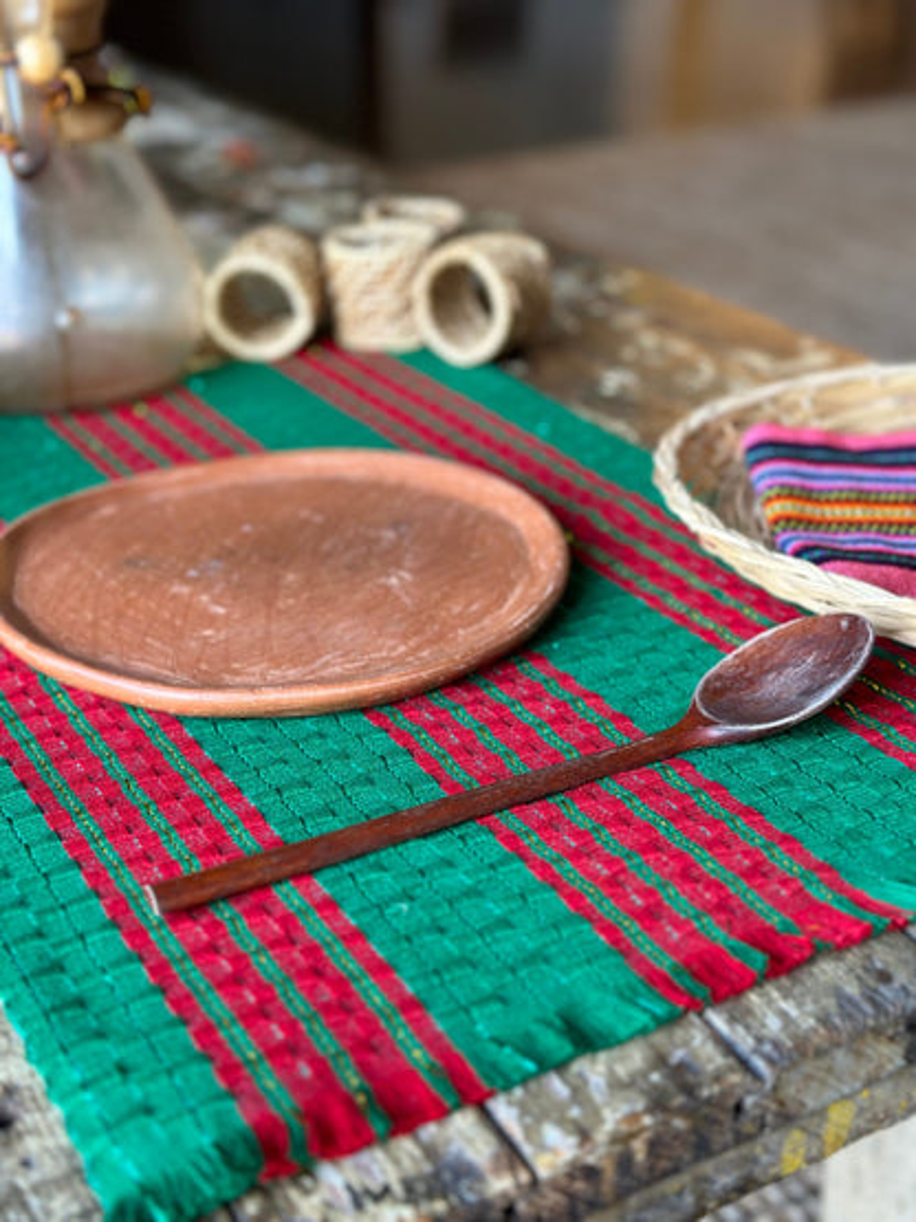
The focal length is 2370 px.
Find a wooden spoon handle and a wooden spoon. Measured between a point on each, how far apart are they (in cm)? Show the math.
Wooden spoon handle: pixel (410, 824), depth ≈ 73.4 cm
Wooden spoon: pixel (710, 721), depth ≈ 78.3 cm
Offset across the image ≈ 10.2 cm
Depth offset = 78.3 - 73.4 = 4.9 cm
Total distance = sqrt(offset across the image^2 + depth offset^2) = sqrt(10.2^2 + 4.9^2) = 11.3 cm
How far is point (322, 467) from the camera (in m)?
0.99
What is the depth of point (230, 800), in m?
0.76
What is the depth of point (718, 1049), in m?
0.67
